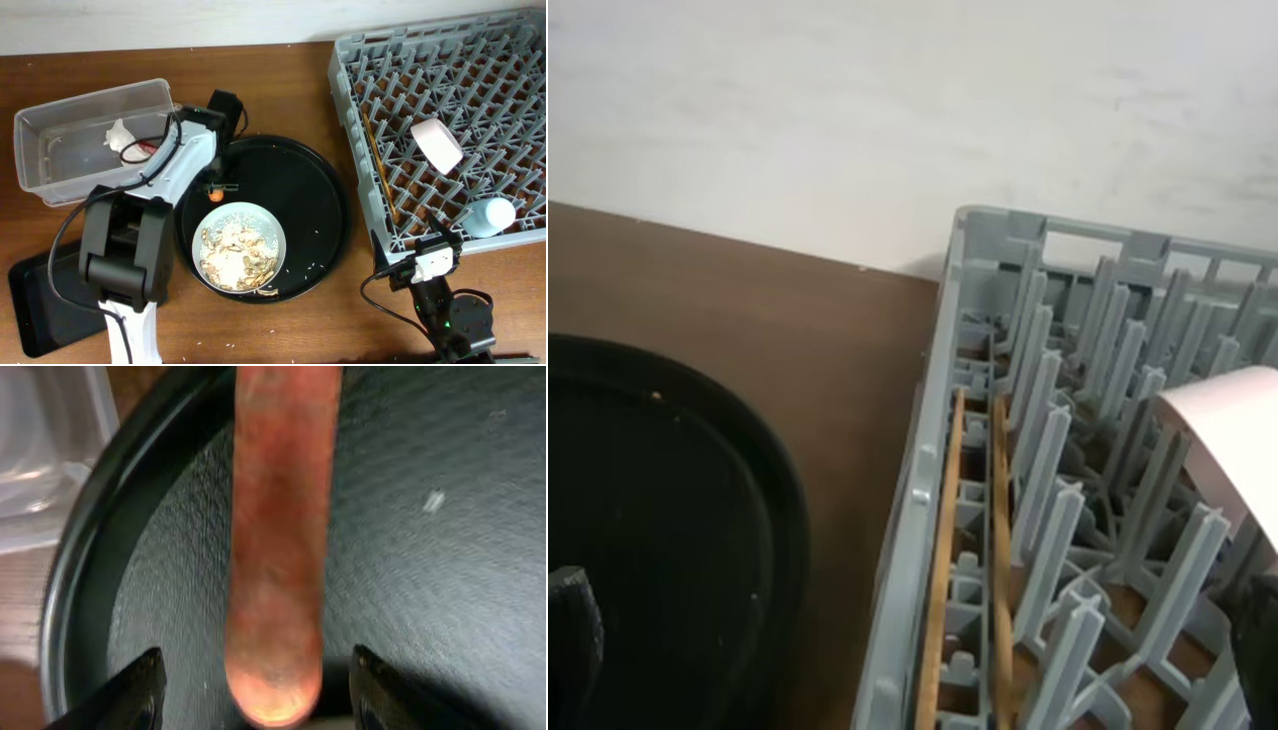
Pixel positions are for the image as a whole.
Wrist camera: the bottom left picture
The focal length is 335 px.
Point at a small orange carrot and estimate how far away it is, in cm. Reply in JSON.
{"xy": [280, 514], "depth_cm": 7.1}
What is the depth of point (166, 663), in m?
0.130
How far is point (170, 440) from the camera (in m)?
0.084
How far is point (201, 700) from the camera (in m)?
0.137
